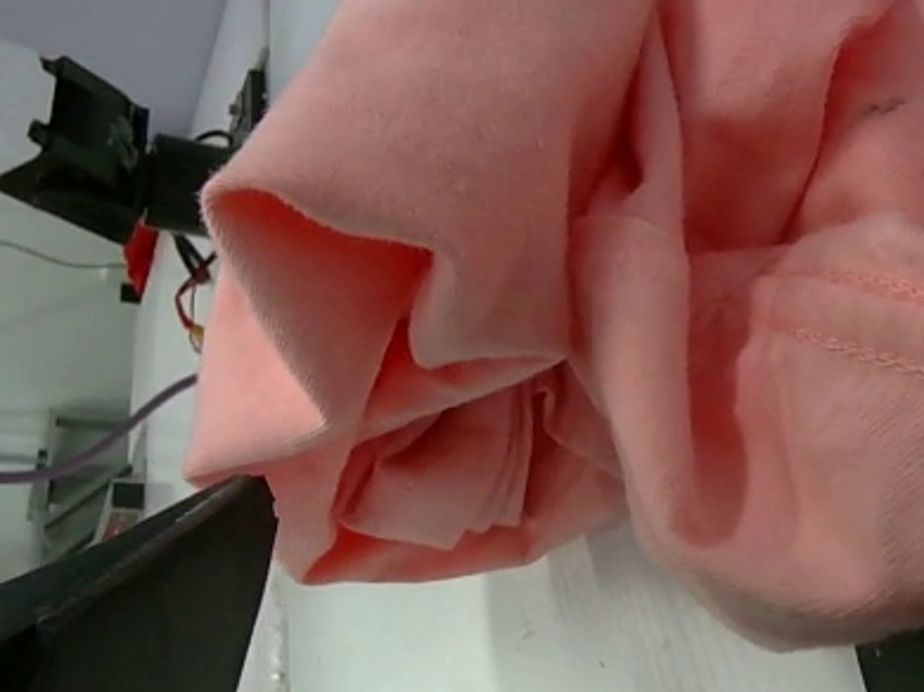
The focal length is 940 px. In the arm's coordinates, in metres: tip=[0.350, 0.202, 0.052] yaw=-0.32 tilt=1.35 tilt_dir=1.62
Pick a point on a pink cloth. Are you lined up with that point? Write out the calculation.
Pink cloth: at (804, 181)
Where the gripper would land if lowered vertically: (546, 496)
Gap right in the picture: about 0.046 m
Gap up in the picture: about 0.038 m
Picture right, in the arm's axes = (cos(yaw), sin(yaw)) = (cos(-0.32), sin(-0.32)) = (0.949, -0.315)
Picture up, in the arm's axes = (-sin(yaw), cos(yaw)) = (0.315, 0.949)
Move = gap right * picture right + gap up * picture up = 0.046 * (0.949, -0.315) + 0.038 * (0.315, 0.949) = (0.056, 0.022) m
Target = tip + move = (0.350, 0.202) + (0.056, 0.022) = (0.406, 0.224) m
Distance to move = sqrt(0.056^2 + 0.022^2) = 0.060 m
Lined up (within 0.02 m)? 0.060 >= 0.02, so no
